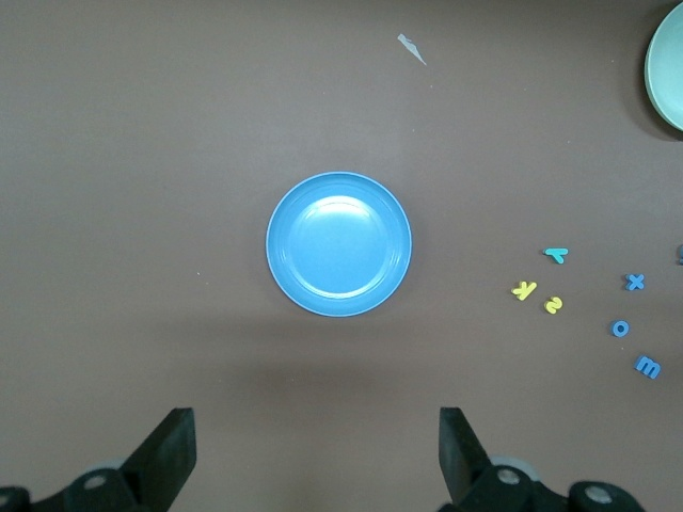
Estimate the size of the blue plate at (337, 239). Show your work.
Physical span ≈ 19.8 cm
Edges: (287, 295), (390, 192)
Span in pixels = √((390 - 287)² + (295 - 192)²) = 146 px
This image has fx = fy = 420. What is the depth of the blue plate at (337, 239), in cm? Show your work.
Depth = focal length × physical span / span in pixels = 420 × 19.8 / 146 = 57.0 cm
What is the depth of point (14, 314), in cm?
56.3
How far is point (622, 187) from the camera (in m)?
0.610
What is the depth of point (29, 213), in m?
0.553
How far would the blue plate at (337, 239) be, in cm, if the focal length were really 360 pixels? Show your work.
Depth = focal length × physical span / span in pixels = 360 × 19.8 / 146 = 48.8 cm
